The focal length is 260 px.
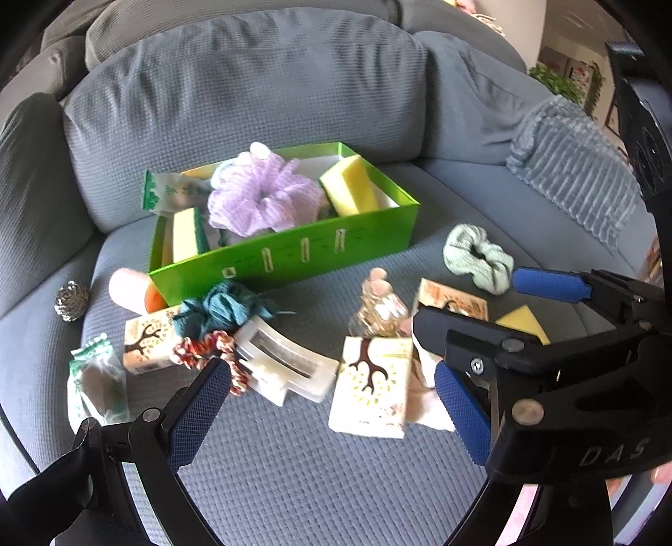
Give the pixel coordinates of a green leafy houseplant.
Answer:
(559,82)

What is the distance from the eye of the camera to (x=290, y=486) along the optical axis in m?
0.15

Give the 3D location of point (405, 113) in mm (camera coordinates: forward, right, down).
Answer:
(384, 128, -322)

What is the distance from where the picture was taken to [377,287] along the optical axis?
227 mm

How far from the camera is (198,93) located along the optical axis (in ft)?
0.79

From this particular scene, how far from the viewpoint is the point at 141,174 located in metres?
0.26

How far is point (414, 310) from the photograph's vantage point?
22.9 centimetres

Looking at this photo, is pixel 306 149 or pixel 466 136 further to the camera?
pixel 466 136

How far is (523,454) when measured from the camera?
0.113 ft

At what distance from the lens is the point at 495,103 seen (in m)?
0.44

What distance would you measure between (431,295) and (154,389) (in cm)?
27.1

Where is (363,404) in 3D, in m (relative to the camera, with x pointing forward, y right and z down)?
(0.164, 0.020, 0.078)

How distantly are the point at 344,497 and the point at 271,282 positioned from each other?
203 mm

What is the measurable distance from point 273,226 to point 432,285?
156mm

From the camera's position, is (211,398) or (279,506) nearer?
(211,398)

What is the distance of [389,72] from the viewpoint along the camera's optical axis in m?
0.33

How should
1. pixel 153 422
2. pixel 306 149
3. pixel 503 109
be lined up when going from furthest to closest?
pixel 503 109, pixel 306 149, pixel 153 422

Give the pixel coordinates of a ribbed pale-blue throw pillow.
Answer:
(576,168)

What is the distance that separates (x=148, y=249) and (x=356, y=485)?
0.37 meters
